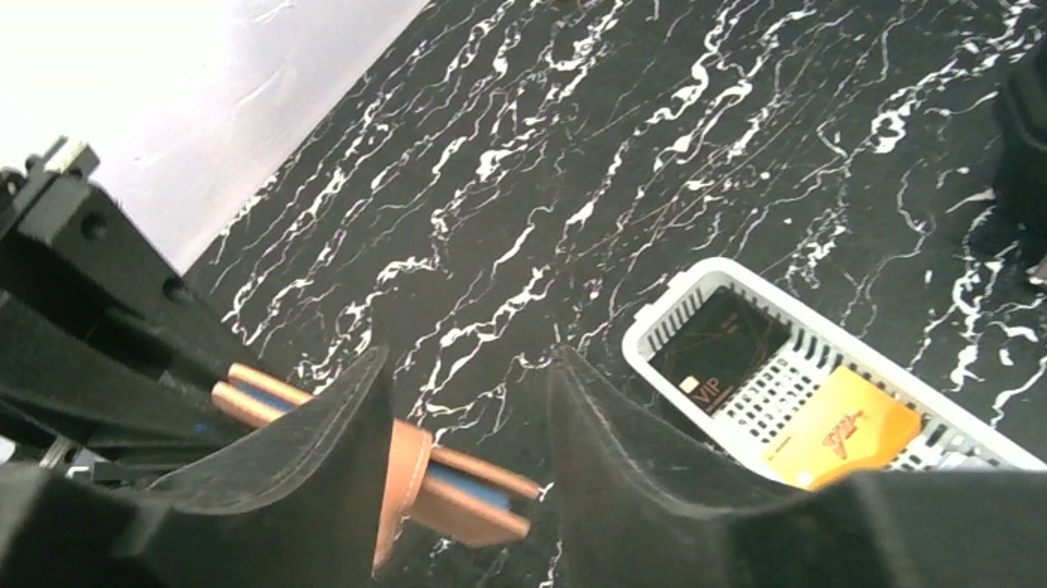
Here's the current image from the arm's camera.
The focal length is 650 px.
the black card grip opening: 80 mm
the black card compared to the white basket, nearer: the white basket
